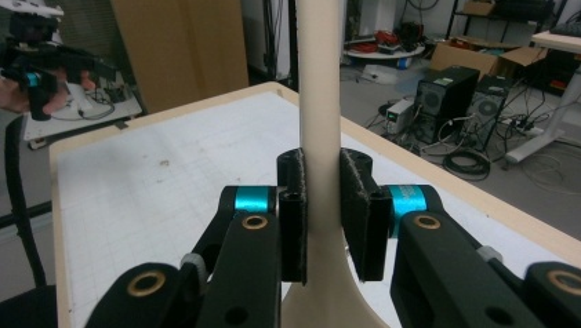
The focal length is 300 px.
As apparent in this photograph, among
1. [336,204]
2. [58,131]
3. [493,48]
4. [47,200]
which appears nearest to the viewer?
[336,204]

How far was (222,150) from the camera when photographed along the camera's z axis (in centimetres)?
58.4

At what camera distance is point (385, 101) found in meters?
2.340

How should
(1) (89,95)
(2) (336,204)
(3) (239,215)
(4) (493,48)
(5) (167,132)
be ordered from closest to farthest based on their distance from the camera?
1. (3) (239,215)
2. (2) (336,204)
3. (5) (167,132)
4. (1) (89,95)
5. (4) (493,48)

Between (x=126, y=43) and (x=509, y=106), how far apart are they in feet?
8.576

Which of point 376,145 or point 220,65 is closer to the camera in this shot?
point 376,145

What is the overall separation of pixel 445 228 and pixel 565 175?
6.554 feet

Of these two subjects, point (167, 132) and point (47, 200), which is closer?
point (167, 132)

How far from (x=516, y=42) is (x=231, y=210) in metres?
3.495

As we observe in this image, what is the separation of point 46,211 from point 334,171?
5.502ft

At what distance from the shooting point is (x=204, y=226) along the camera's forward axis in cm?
42.4

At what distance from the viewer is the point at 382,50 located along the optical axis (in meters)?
2.878

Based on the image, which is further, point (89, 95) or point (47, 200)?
point (89, 95)

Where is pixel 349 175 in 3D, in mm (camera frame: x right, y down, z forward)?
(18, 4, 90)

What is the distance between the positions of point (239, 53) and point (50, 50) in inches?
71.24

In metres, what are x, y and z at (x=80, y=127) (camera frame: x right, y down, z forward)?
(-1.325, -0.231, 1.885)

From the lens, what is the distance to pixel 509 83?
5.400ft

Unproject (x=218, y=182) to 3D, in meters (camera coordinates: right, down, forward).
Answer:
(-0.120, 0.031, 0.505)

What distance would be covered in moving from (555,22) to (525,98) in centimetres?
67.5

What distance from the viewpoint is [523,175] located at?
5.026ft

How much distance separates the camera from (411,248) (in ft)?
0.202

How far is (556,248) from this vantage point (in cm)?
37.2

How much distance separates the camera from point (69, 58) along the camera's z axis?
0.424 metres
